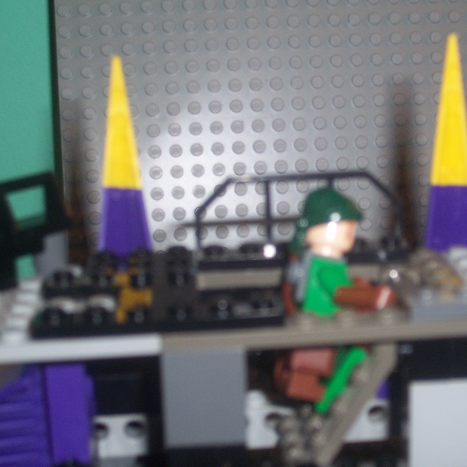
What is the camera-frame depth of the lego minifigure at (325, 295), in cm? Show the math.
Opposite edges: (354, 203), (317, 412)
Real size across the line of sight ≈ 4.4 cm
Apparent size = √((354 - 317)² + (412 - 203)²) = 212 px
Focal length ≈ 1190 px
Distance from the camera = focal length × real size / apparent size = 1190 × 4.4 / 212 = 24.7 cm
